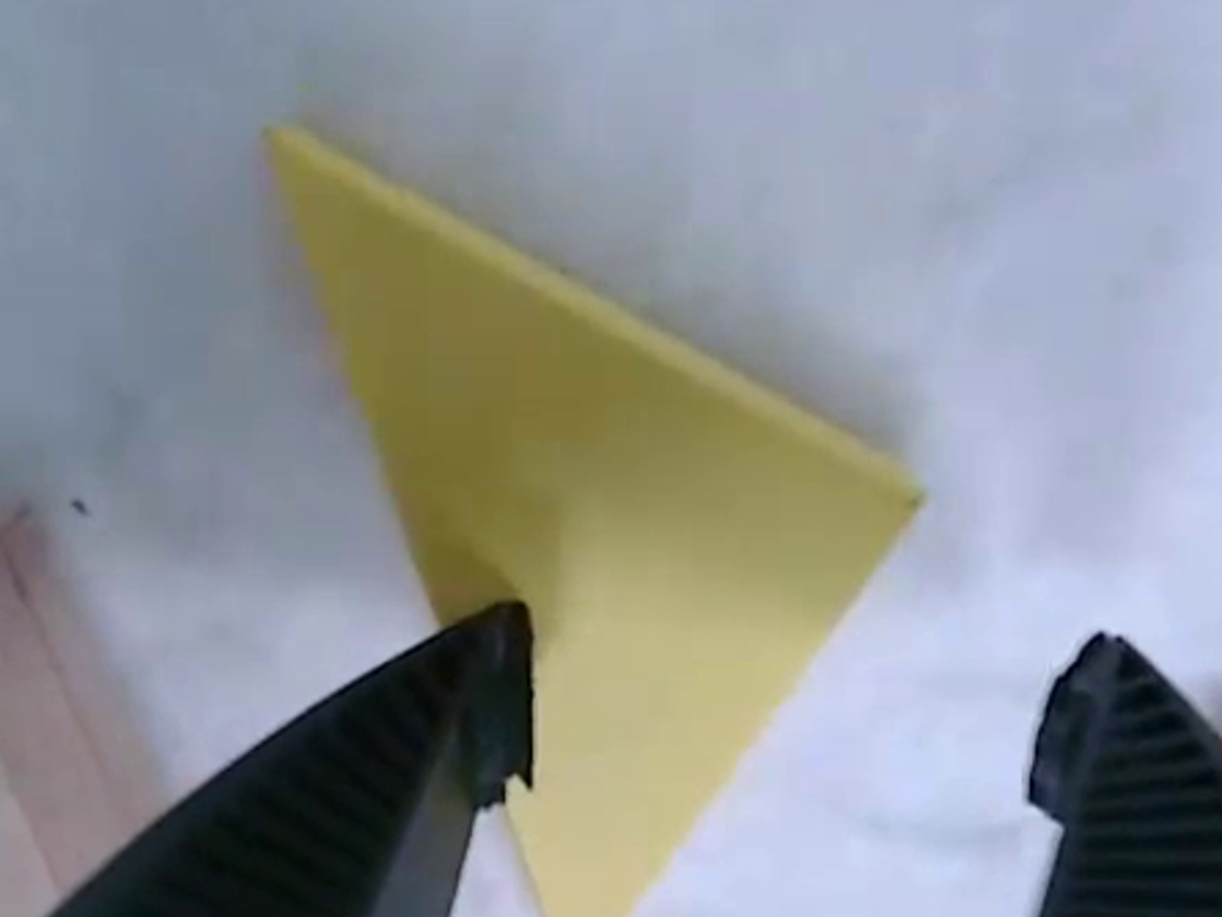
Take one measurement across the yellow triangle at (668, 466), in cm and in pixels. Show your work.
Actual size ≈ 4.1 cm
Edge pixels: (415, 558), (812, 414)
Size in pixels = √((812 - 415)² + (558 - 414)²) = 422 px
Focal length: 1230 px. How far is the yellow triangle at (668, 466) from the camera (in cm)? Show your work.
Depth = focal length · actual size / size in pixels = 1230 · 4.1 / 422 = 12.0 cm
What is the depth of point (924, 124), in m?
0.108
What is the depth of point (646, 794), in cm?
13.3
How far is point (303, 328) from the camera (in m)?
0.111
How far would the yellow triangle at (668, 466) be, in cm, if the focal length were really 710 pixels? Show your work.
Depth = focal length · actual size / size in pixels = 710 · 4.1 / 422 = 6.9 cm
